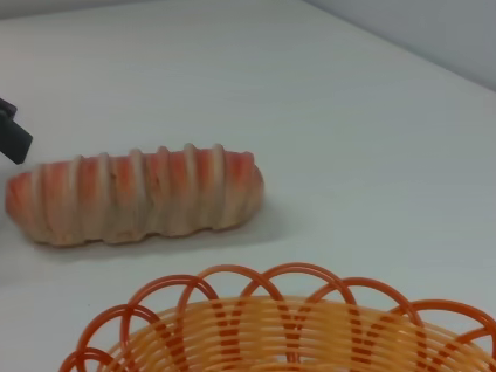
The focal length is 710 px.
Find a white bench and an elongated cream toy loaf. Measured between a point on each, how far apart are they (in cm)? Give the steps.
White bench: at (399, 150), depth ≈ 51.0 cm
Elongated cream toy loaf: at (136, 195), depth ≈ 38.8 cm
Gap in the image plane ≈ 17.3 cm
Depth gap = 51.0 - 38.8 = 12.2 cm
Distance = sqrt(gap in the image plane^2 + depth gap^2) = sqrt(17.3^2 + 12.2^2) = 21.2 cm
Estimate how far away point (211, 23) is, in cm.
77.9
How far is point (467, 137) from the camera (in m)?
0.53
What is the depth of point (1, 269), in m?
0.39
